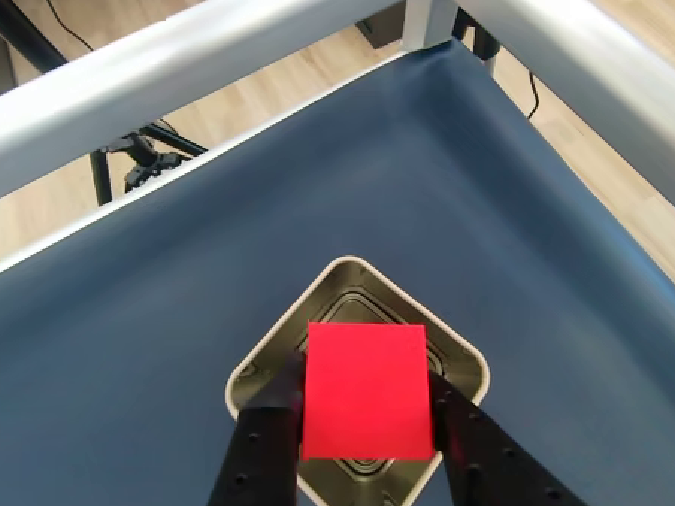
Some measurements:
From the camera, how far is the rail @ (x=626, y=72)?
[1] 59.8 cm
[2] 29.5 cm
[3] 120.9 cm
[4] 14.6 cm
4
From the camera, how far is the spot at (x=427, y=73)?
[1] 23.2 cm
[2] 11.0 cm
1
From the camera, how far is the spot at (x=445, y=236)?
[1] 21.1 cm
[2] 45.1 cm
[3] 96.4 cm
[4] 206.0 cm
1
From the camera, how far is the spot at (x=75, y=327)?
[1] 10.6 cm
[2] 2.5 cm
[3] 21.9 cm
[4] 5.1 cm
3
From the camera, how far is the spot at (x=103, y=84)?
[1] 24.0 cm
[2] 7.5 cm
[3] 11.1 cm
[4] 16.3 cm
4
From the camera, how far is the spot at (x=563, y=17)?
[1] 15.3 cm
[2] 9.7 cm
1
